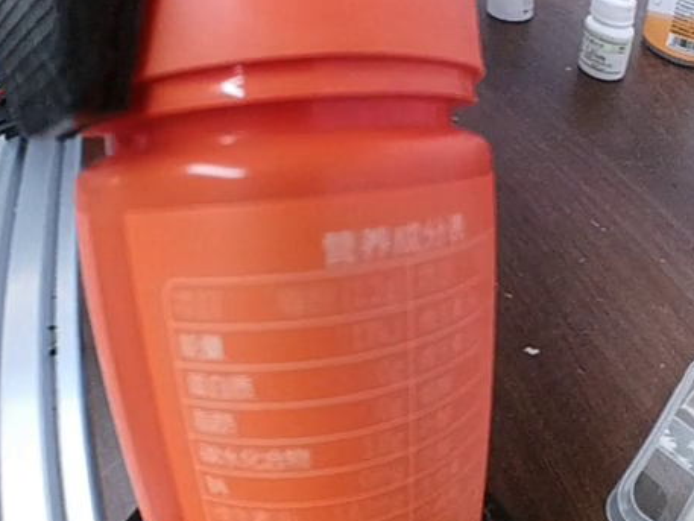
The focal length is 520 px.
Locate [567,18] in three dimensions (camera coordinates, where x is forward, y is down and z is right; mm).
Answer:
(321, -172, 161)

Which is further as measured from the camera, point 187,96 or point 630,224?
point 630,224

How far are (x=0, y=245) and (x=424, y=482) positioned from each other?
0.252 m

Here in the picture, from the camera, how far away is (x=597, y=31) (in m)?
0.249

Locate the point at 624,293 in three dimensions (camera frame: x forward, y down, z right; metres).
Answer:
(0.178, 0.013, 0.107)

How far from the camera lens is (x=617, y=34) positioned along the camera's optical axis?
24.4cm

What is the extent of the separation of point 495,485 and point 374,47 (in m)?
0.137

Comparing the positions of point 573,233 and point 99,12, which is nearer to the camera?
point 99,12

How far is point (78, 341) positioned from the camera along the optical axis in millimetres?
186

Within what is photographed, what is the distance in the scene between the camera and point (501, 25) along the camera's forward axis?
0.317 metres

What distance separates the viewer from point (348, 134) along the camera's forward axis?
46 millimetres

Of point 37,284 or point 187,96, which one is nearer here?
point 187,96

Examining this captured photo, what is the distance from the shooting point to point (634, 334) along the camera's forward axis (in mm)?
167

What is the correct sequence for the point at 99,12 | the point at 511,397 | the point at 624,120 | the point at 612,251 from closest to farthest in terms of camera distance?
the point at 99,12
the point at 511,397
the point at 612,251
the point at 624,120

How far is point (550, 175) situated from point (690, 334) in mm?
95

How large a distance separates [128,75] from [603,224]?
0.673ft

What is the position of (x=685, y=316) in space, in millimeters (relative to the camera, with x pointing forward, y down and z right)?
(169, 22, 131)

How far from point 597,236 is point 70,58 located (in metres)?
0.206

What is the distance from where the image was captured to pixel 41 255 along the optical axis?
0.216m

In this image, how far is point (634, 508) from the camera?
125mm

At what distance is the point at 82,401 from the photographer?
0.168 metres

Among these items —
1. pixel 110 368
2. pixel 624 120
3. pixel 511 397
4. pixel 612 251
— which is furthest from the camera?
pixel 624 120

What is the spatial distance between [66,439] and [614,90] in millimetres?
321
